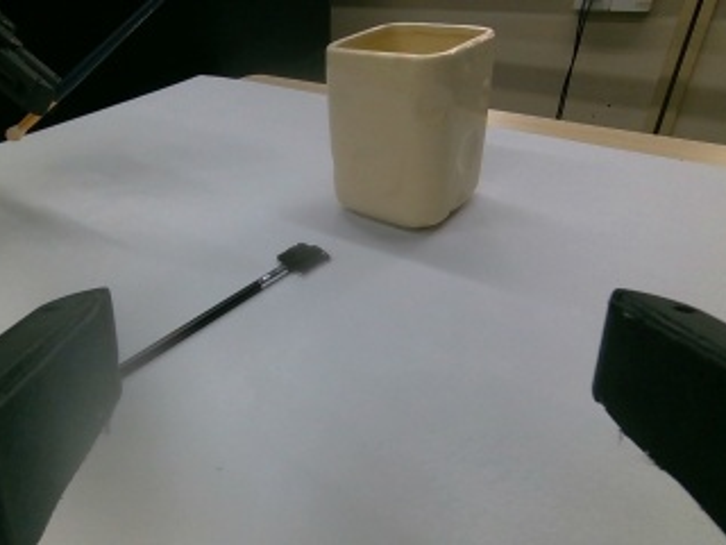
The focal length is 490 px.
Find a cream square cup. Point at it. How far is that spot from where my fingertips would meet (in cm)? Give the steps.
Where the fingertips would meet: pixel (349, 299), depth: about 11.2 cm
Cream square cup: pixel (409, 69), depth: about 25.9 cm
Ahead = object depth - fingertip depth = 25.9 - 11.2 = 14.7 cm
Right of the fingertips: about 4.4 cm
Down from the fingertips: about -11.3 cm
Total distance = sqrt(ahead^2 + right^2 + down^2) = sqrt(14.7^2 + 4.4^2 + (-11.3)^2) = 19.1 cm
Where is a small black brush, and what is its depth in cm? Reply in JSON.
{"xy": [302, 255], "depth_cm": 30.9}
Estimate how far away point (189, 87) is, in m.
0.659
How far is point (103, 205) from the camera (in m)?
0.395
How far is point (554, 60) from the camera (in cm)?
132.7
